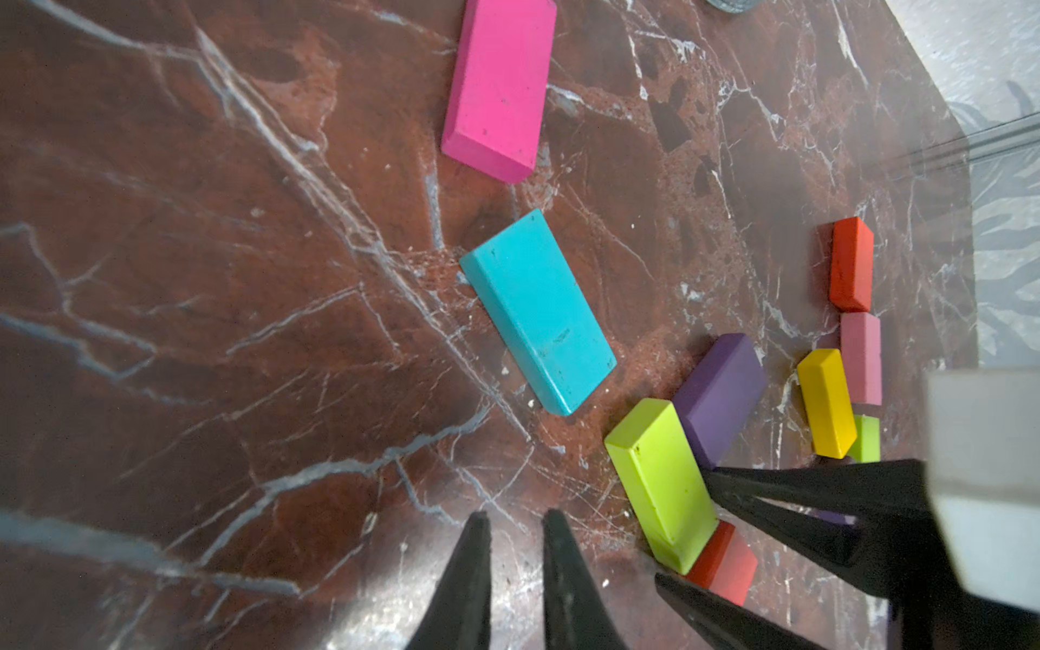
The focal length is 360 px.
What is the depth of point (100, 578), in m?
0.076
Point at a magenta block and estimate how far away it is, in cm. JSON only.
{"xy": [498, 85], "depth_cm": 11.5}
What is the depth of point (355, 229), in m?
0.105
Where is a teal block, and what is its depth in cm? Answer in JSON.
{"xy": [538, 312], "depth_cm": 11.8}
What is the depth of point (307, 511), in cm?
9.6
